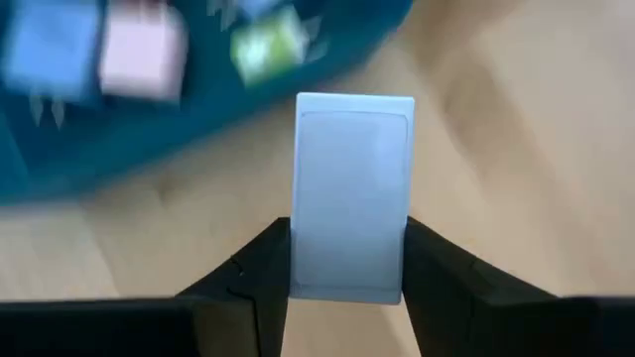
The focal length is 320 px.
The span of the pale blue flat card located at (353, 188) along its longest direction is 0.060m.
Edge to edge, the pale blue flat card located at (353, 188) spans 0.034m.
The z-distance from the camera to the pale blue flat card located at (353, 188) is 0.093m.
